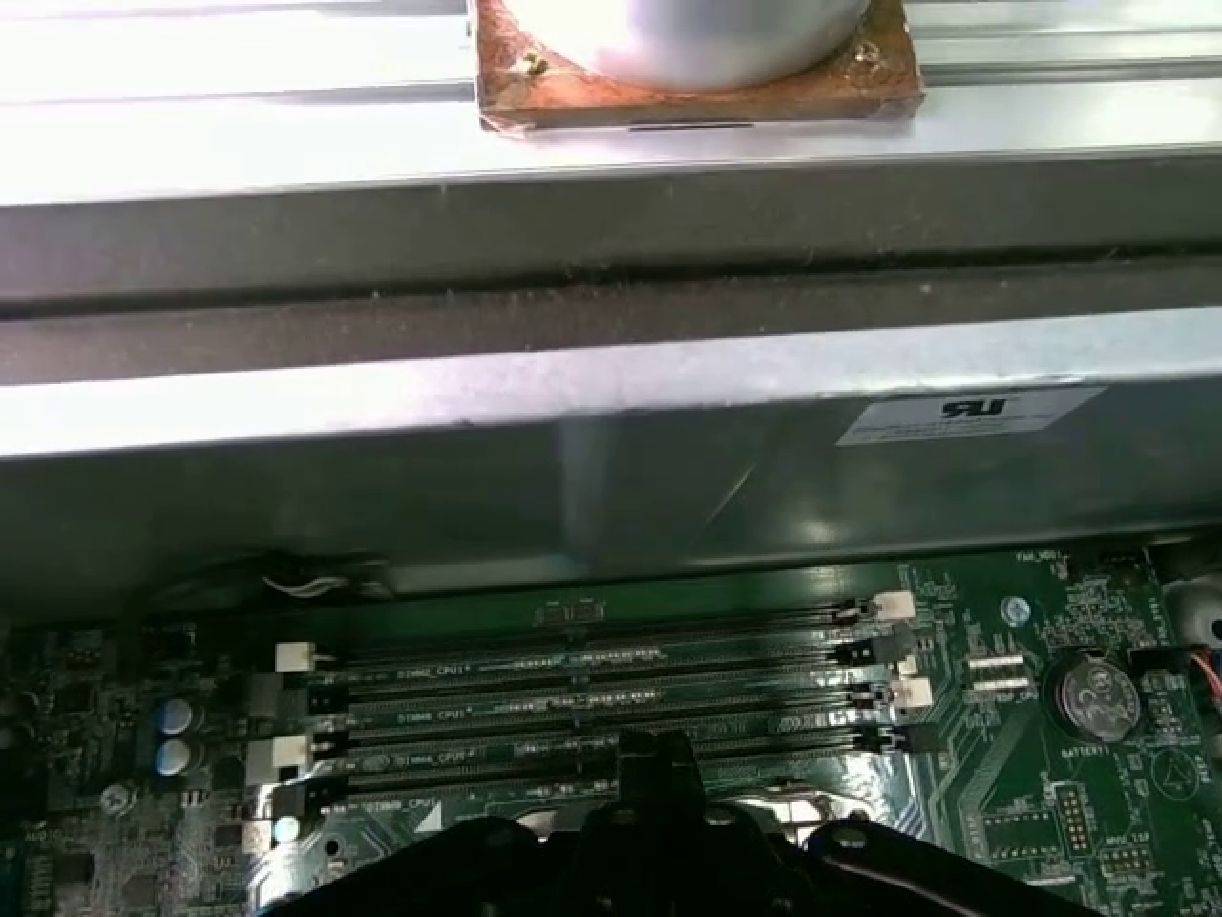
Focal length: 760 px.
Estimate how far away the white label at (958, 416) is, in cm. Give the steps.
True size ≈ 3.0 cm
Endpoints: (853, 424), (1075, 408)
Size in the image = √((1075 - 853)² + (424 - 408)²) = 223 px
Distance from the camera = focal length × true size / size in the image = 760 × 3.0 / 223 = 10.2 cm
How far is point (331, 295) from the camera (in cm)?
5.4
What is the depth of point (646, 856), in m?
0.097
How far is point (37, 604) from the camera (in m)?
0.165
